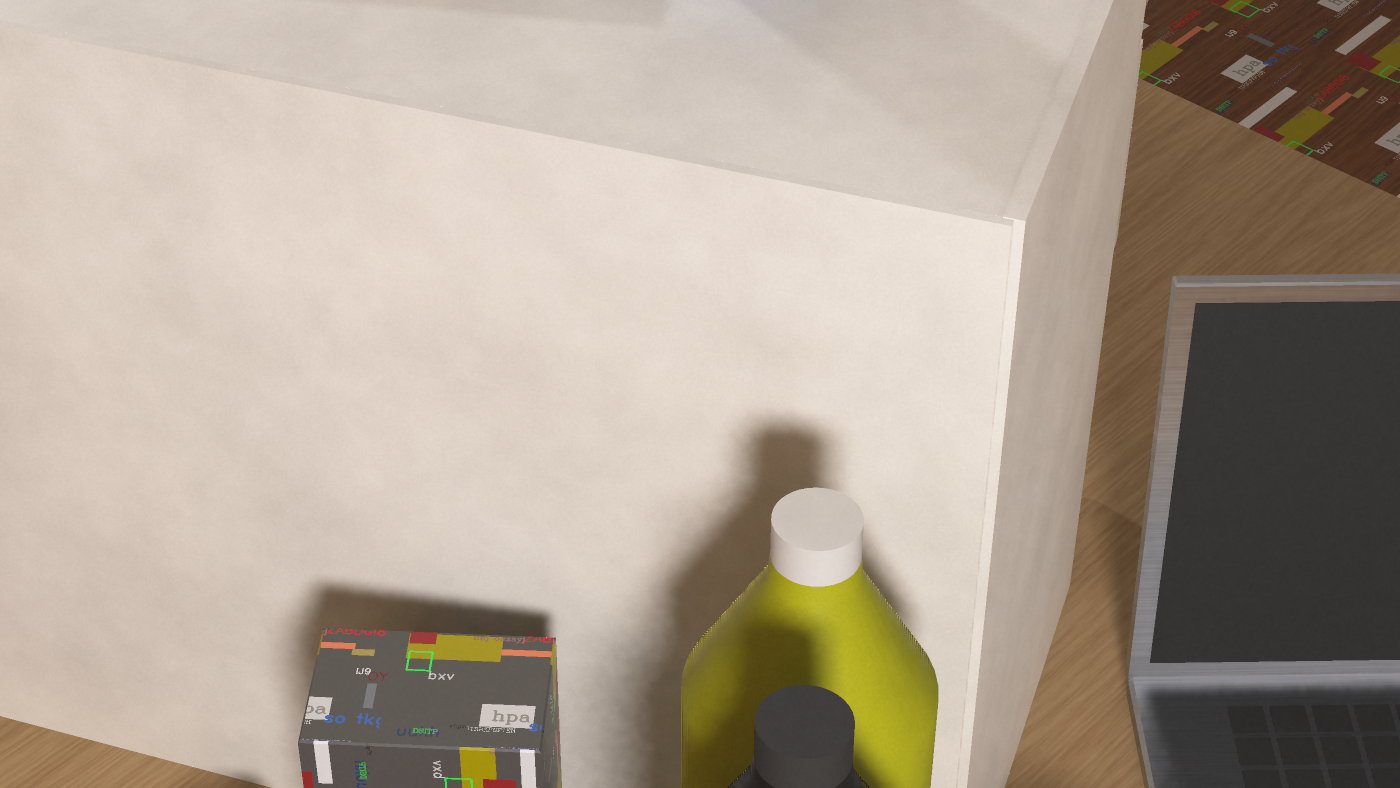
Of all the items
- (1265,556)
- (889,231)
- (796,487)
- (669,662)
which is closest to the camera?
(889,231)

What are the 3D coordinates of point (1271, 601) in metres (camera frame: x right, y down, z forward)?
(0.255, 0.092, 1.220)

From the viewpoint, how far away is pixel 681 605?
1049 mm

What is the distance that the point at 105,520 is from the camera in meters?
1.13

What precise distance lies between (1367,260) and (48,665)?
0.74 metres

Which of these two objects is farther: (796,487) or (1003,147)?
(796,487)

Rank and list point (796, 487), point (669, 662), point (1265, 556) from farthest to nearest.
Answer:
point (1265, 556), point (669, 662), point (796, 487)

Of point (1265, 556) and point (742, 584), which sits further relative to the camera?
point (1265, 556)

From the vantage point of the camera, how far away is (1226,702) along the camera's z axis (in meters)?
1.23

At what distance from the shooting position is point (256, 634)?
3.748 ft

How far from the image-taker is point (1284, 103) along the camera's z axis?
2845 mm

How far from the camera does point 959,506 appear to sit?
971 mm

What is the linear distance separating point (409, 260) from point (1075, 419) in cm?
33.0

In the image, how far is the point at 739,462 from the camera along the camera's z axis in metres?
0.99

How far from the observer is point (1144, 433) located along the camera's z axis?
1389 millimetres

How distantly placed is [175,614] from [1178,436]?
1.415ft

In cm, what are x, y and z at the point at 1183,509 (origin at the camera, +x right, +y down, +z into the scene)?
(21.0, 5.0, 118.9)

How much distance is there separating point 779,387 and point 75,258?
0.913 ft

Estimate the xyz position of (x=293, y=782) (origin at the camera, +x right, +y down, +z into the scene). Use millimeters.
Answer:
(-178, 170, 1198)

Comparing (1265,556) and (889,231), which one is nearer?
(889,231)

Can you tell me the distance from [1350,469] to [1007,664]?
18.5 cm

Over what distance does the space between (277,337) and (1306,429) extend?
17.35 inches

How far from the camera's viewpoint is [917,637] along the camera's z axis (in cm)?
101.9
